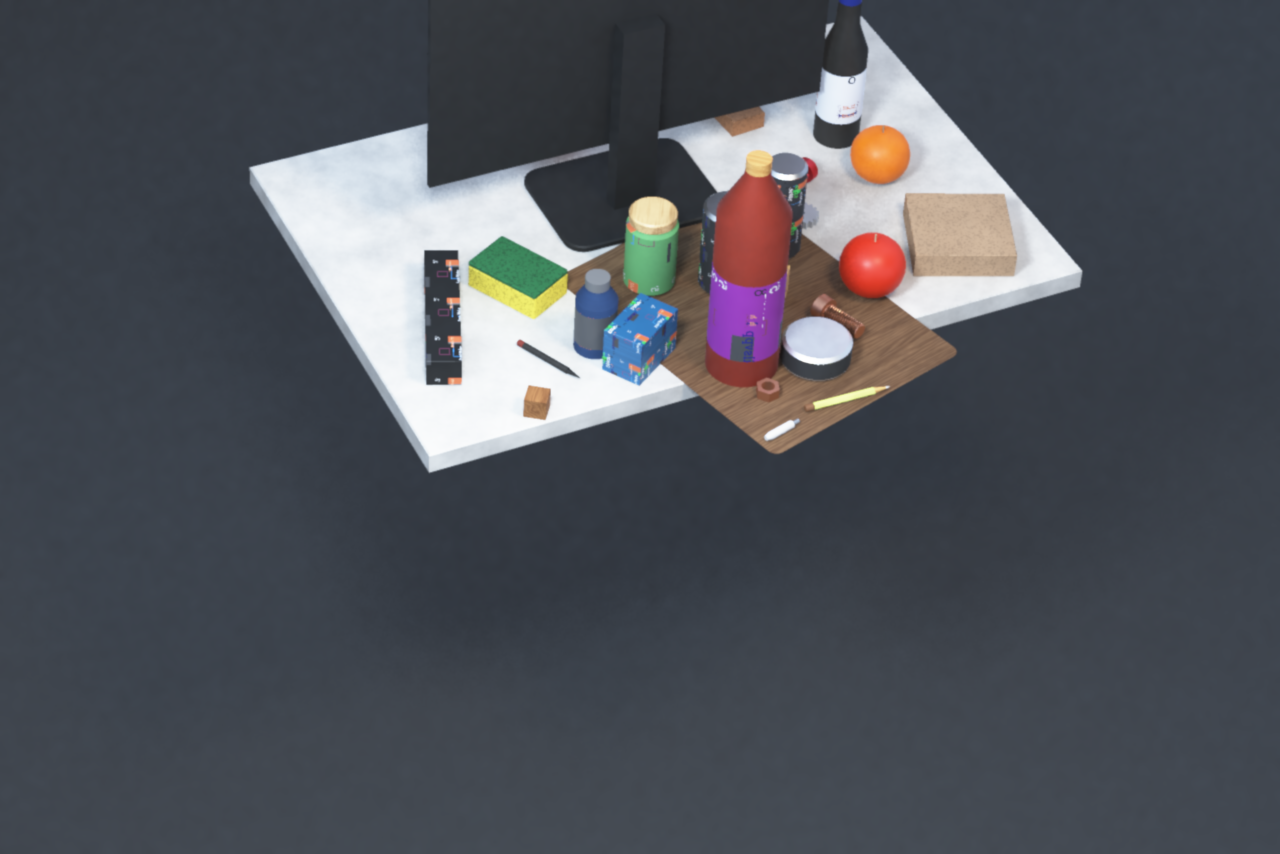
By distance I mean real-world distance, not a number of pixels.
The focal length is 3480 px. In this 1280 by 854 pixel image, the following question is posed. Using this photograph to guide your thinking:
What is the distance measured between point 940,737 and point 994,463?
0.559 meters

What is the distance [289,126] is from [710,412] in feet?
3.070

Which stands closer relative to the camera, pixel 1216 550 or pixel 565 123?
pixel 565 123

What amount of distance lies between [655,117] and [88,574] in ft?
3.668

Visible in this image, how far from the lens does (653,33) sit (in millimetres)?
4205

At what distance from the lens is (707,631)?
15.770 feet

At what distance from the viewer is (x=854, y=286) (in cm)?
424.6

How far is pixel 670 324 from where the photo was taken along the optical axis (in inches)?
163.26

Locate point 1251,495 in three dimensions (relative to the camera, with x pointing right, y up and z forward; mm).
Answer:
(890, -100, 5063)

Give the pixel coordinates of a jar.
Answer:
(651,246)

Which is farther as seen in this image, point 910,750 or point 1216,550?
point 1216,550

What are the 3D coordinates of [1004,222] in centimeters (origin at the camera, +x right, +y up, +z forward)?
(45.5, 25.5, 434.5)

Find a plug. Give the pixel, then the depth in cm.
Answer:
(781, 429), 407.9 cm

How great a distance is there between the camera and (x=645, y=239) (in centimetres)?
419.6

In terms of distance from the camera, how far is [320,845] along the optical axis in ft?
14.726

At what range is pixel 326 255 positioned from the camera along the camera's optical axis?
14.078 ft

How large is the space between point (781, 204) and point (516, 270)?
39.3cm

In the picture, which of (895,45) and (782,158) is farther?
(895,45)

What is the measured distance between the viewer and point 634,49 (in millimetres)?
4208
